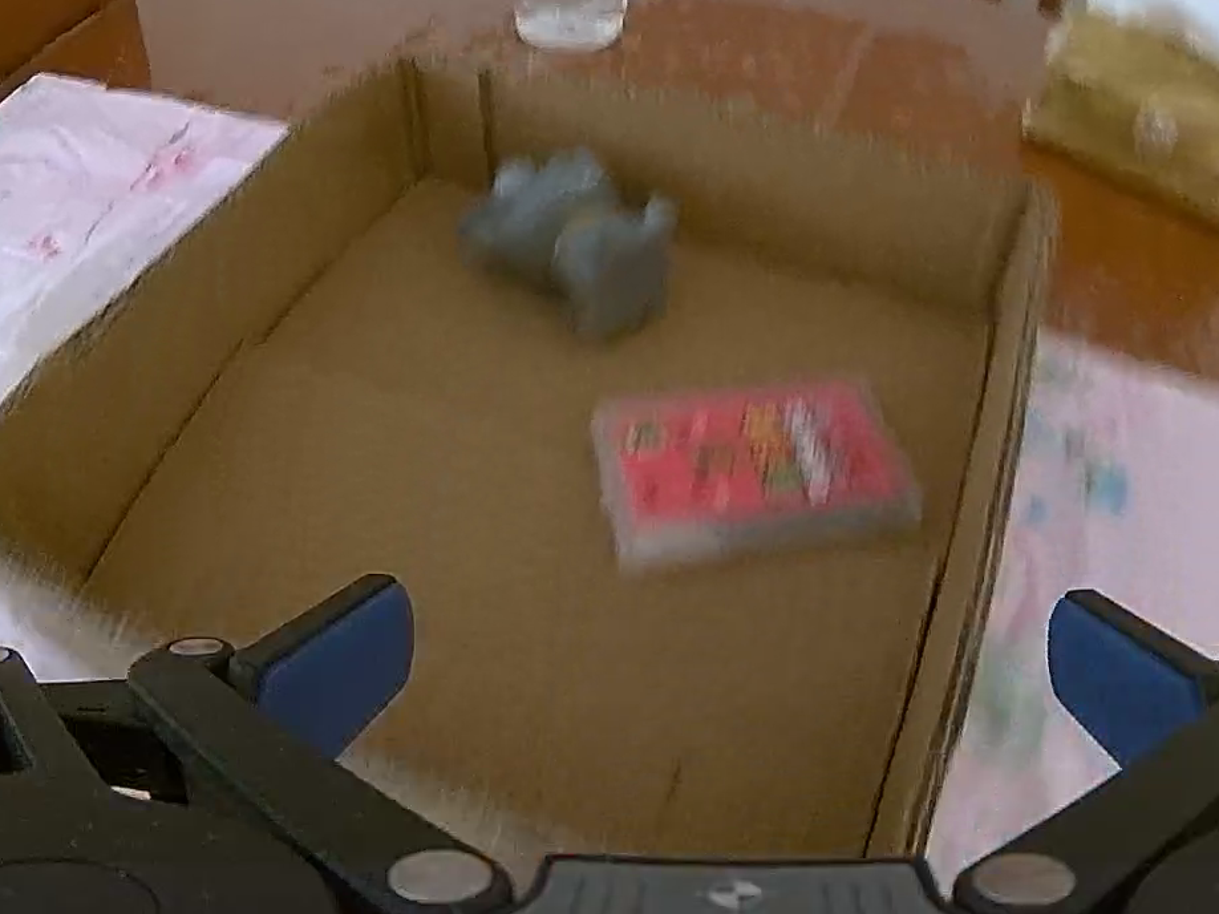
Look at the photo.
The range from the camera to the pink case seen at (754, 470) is 0.282 m.
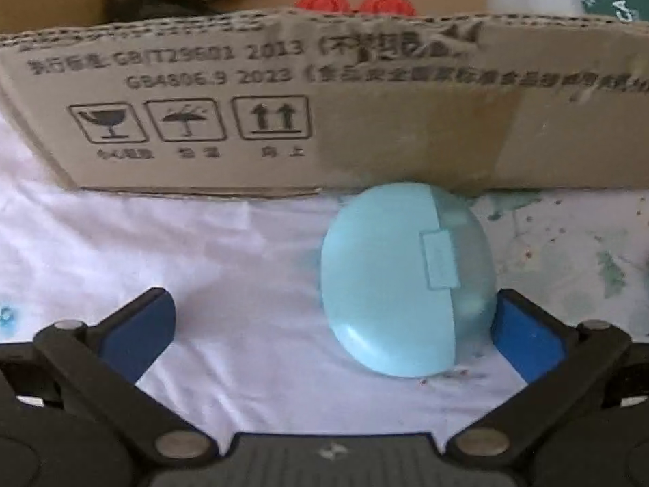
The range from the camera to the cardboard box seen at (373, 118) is 0.133 m.
